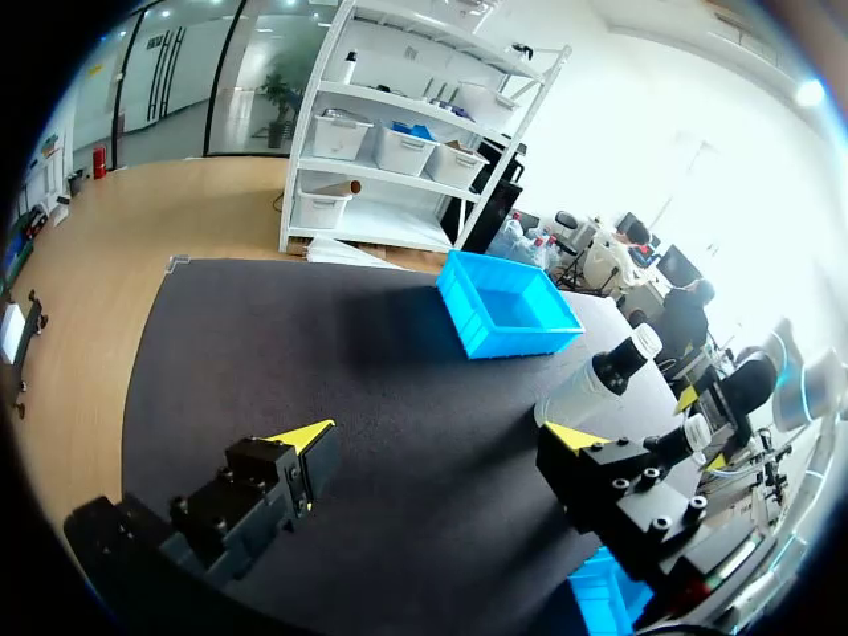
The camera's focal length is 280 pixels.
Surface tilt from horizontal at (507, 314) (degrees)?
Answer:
Around 0°
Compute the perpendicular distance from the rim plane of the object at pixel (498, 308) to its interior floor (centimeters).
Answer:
Around 6.7 centimetres
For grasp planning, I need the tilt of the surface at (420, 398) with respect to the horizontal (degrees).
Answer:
Around 0°
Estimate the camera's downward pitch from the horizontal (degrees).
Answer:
Around 42°
